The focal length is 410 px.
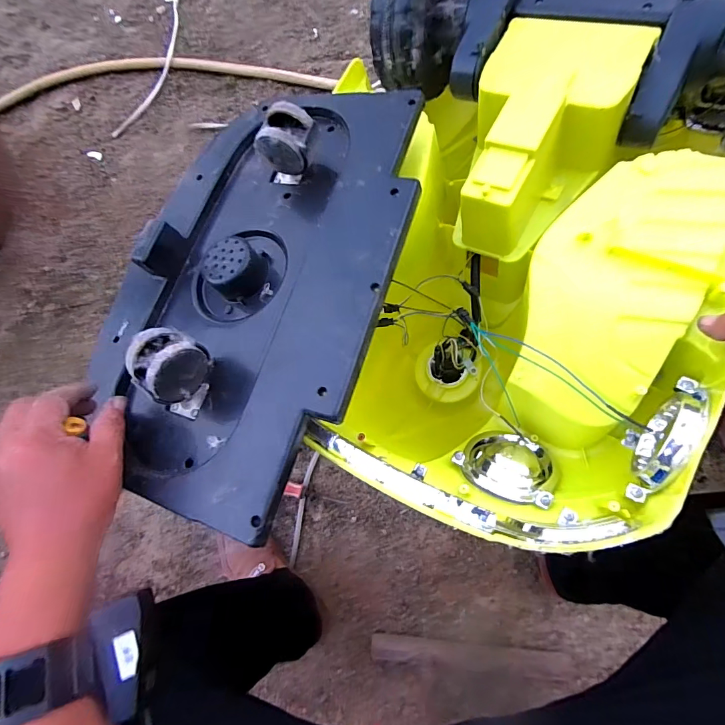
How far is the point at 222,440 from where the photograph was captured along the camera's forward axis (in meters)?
0.35

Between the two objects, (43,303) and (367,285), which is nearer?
(367,285)

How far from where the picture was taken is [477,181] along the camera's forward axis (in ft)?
1.26

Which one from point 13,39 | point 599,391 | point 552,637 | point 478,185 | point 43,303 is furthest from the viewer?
point 13,39

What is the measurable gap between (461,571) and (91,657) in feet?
1.95

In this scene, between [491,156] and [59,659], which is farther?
[491,156]

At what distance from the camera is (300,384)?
1.079 ft

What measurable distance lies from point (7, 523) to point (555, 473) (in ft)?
1.45

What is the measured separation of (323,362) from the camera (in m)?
0.33

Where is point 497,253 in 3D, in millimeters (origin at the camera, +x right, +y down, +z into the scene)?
(147, -119, 447)

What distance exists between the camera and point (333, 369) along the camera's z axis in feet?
1.07

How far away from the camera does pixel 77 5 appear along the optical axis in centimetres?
92.0

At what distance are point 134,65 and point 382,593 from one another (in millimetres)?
1205

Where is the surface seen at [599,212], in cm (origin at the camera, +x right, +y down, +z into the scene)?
(20.1, -12.7, 34.6)

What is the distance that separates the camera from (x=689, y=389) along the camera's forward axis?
31.8cm

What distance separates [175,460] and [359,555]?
1.583ft

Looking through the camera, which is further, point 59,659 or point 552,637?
point 552,637

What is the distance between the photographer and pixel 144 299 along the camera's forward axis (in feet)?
1.37

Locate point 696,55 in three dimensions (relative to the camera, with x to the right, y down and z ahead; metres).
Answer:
(0.305, -0.281, 0.372)

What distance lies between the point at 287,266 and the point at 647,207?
31.5 centimetres

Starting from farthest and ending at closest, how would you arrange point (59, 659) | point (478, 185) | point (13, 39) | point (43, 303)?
point (13, 39) → point (43, 303) → point (478, 185) → point (59, 659)

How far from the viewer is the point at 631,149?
0.43 meters

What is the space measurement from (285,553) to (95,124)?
3.196 ft
